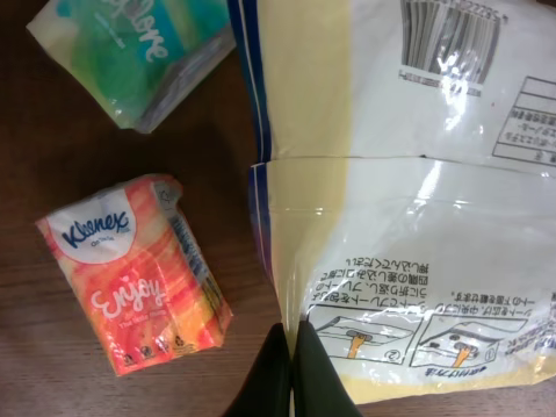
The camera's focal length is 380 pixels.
the orange pack @ (121, 238) est. width (centimetres): 5.1
longest side of the orange pack @ (121, 238) (centimetres): 7.2
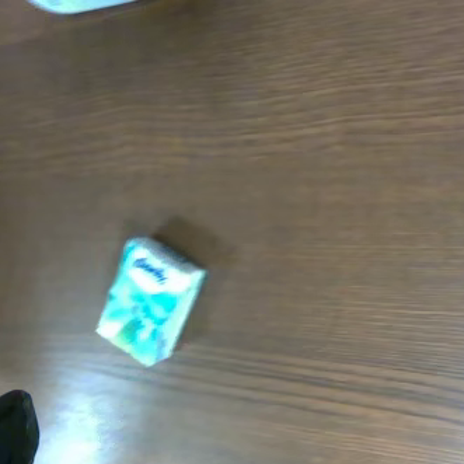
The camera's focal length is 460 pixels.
the tissue pack @ (153, 292) est. width (centimetres): 5.8
